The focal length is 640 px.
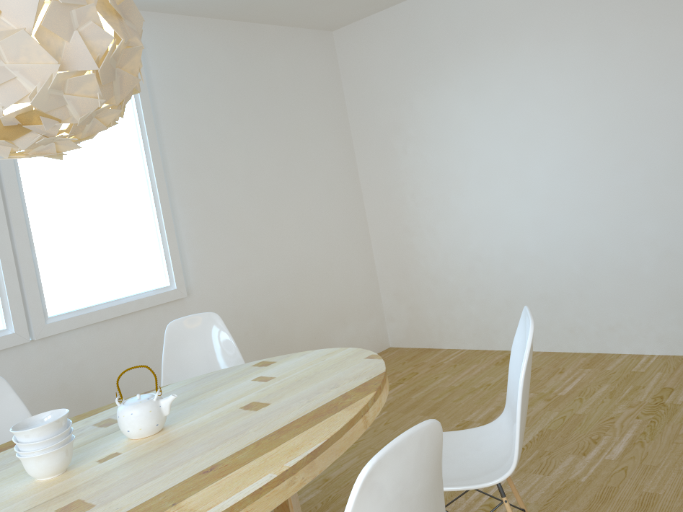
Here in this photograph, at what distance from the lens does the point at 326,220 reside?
5003mm

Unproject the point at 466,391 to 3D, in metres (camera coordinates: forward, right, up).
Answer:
(4.04, 0.78, -0.84)

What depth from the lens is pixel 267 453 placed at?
167 cm

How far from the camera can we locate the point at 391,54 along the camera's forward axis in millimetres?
4890

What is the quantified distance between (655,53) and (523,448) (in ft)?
7.86

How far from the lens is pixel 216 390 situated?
2.36 metres

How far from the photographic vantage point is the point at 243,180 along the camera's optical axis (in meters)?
4.41

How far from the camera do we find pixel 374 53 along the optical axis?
196 inches

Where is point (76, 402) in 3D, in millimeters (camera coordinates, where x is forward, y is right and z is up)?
(3474, -1412, -776)

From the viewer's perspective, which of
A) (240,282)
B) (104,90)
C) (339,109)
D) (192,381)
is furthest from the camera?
(339,109)

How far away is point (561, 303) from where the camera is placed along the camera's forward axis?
4.39 metres

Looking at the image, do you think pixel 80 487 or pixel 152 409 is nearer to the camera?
pixel 80 487

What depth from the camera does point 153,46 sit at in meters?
3.95

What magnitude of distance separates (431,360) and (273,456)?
3337mm

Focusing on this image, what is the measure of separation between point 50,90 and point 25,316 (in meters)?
2.17

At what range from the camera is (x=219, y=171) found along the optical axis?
4268mm

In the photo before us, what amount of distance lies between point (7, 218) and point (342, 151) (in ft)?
8.79

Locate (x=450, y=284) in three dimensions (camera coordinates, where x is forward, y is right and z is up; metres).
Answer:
(4.95, 0.84, -0.22)

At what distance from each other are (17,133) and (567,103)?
11.4ft

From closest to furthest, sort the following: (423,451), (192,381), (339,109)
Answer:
(423,451) → (192,381) → (339,109)

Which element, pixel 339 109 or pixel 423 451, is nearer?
pixel 423 451

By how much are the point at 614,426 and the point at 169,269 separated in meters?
2.59

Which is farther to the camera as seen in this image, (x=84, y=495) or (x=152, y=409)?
(x=152, y=409)
